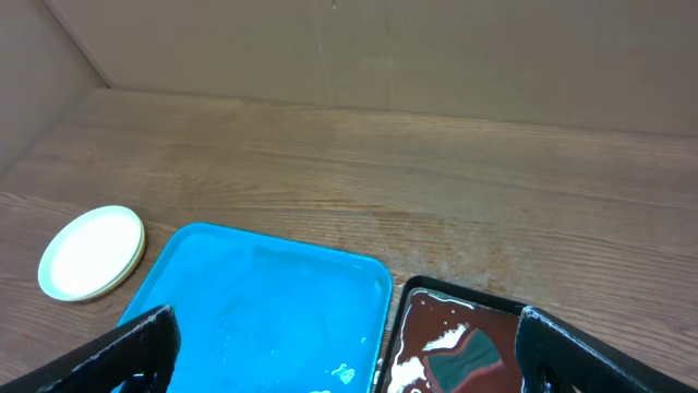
Question: distance from camera to the turquoise tray located at (262, 295)?
Answer: Along the camera's viewing axis, the turquoise tray located at (262, 295) is 57.2 centimetres out.

Question: quick q: the smaller black tray located at (409, 300) under 80 centimetres from the cam? True or false?
Answer: True.

Question: Could you check if the point at (252, 34) is closer to the camera than 43 centimetres? True or false?
Answer: False.

Question: Let me know how far beyond the dark sponge located at (464, 352) the cardboard wall located at (381, 44) sits along the viewing direction.
Answer: The cardboard wall located at (381, 44) is farther from the camera than the dark sponge located at (464, 352) by 20.7 centimetres.

Question: delta depth the point at (31, 91) vs the point at (231, 162)?
Answer: The front-to-back separation from the point at (231, 162) back to the point at (31, 91) is 11.6 centimetres.

